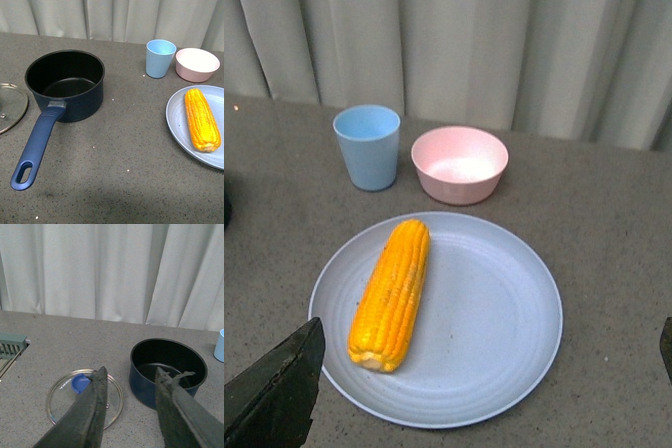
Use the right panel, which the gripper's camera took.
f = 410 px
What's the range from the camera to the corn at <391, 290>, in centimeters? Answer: It's about 34.6 centimeters away.
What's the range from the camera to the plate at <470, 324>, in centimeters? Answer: It's about 37.8 centimeters away.
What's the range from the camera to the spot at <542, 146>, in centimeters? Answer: It's about 61.9 centimeters away.
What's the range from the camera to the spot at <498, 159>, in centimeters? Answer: It's about 52.8 centimeters away.
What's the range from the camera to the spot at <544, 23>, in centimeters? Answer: It's about 56.1 centimeters away.
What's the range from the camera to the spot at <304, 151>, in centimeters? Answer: It's about 58.5 centimeters away.
